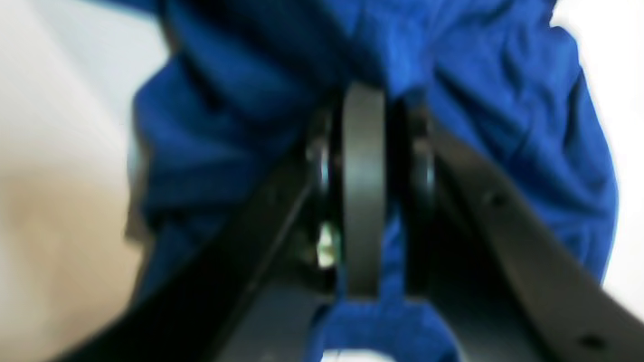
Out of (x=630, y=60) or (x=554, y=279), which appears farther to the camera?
(x=630, y=60)

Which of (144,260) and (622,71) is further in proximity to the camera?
(622,71)

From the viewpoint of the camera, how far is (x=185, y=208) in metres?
0.180

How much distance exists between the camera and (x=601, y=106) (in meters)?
0.277

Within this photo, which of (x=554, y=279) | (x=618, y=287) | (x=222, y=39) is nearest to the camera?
(x=554, y=279)

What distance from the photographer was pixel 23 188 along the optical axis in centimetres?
18.9

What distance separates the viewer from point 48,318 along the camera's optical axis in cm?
18.7

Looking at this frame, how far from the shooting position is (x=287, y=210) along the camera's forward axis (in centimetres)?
8.3

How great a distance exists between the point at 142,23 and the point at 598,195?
21.6 cm

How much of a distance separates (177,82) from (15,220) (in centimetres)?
7.3

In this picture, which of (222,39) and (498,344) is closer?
(498,344)

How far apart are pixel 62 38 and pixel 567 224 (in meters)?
0.229

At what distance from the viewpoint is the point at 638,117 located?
0.941 feet

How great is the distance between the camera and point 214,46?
0.174 m

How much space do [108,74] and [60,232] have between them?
0.061 meters

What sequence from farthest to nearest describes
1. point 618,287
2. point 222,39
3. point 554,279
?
point 618,287 > point 222,39 > point 554,279

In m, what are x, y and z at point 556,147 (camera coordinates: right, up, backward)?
(0.111, 0.015, -0.222)

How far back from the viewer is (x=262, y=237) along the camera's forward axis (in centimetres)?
7.7

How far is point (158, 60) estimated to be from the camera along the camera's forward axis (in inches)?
7.88

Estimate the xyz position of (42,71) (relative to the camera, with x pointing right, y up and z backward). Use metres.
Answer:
(-0.101, 0.040, -0.193)

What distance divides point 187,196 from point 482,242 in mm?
126

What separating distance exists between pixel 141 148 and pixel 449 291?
5.76 inches

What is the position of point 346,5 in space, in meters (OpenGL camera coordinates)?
(0.007, 0.044, -0.122)
